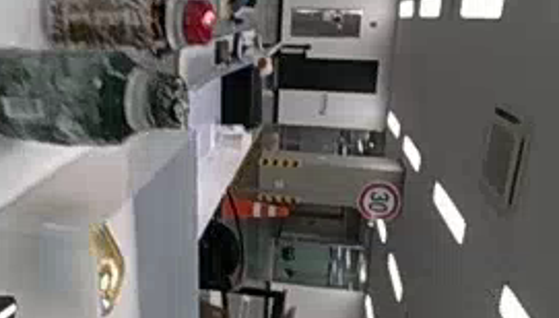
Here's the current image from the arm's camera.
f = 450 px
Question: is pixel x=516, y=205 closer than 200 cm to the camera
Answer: no

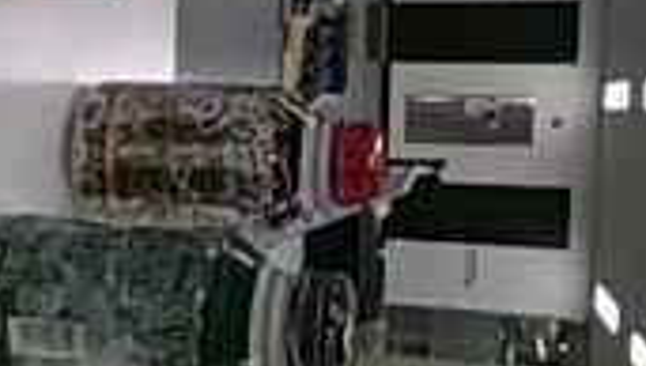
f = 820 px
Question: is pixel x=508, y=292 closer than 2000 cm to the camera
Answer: yes

